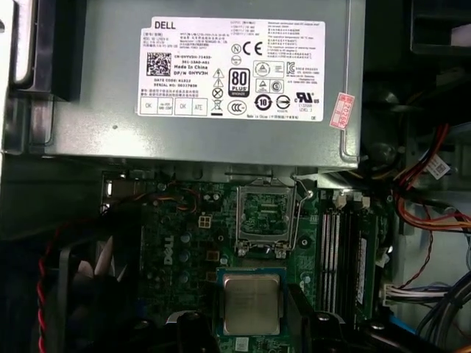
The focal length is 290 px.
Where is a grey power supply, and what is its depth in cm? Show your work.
Position in the image: (221, 81)
Endpoints: (81, 75), (360, 86)
Size in the image = sqrt((360 - 81)^2 + (86 - 75)^2) = 279 px
Physical size ≈ 11.7 cm
Depth = focal length * physical size / size in the image = 290 * 11.7 / 279 = 12.2 cm
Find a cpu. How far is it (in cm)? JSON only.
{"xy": [252, 303], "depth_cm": 15.4}
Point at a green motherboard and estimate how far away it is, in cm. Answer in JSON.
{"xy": [185, 243], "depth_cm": 26.2}
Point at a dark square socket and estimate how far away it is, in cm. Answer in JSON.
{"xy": [264, 216], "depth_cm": 26.2}
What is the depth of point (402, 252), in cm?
27.0
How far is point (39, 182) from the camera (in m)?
0.149
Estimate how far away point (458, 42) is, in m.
0.126
